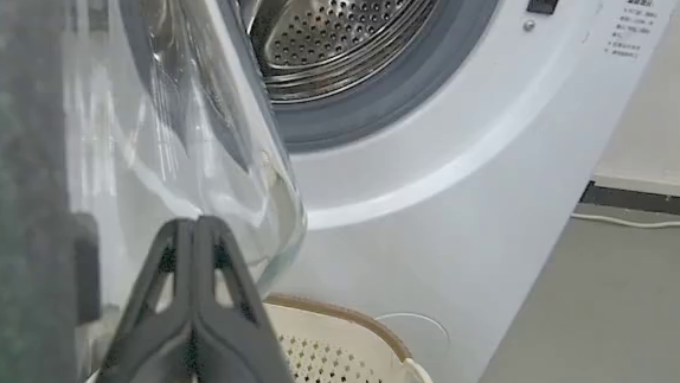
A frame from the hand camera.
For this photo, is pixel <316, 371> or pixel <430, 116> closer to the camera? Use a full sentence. Between pixel <316, 371> and pixel <430, 116>, the lens is nearest to pixel <430, 116>.
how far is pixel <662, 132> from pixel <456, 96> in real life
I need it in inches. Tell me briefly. Straight-line distance, pixel <456, 96> to pixel <662, 132>: 32.1 in.
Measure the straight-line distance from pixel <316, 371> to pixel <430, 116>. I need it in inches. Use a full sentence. The distance separating pixel <316, 371> and pixel <430, 116> is roughly 11.9 in.
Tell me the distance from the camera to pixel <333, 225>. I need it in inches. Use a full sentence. From the lens, pixel <333, 225> is about 22.7 in away.
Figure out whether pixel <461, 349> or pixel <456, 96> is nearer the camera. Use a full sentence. Comparing how far pixel <456, 96> and pixel <461, 349> are from the camera, the nearer is pixel <456, 96>.
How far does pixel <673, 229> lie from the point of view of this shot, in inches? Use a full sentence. The estimated depth of pixel <673, 229> from the camera is 49.4 in.
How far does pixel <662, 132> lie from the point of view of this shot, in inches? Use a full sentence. In camera coordinates, pixel <662, 132> has a depth of 47.2 in.
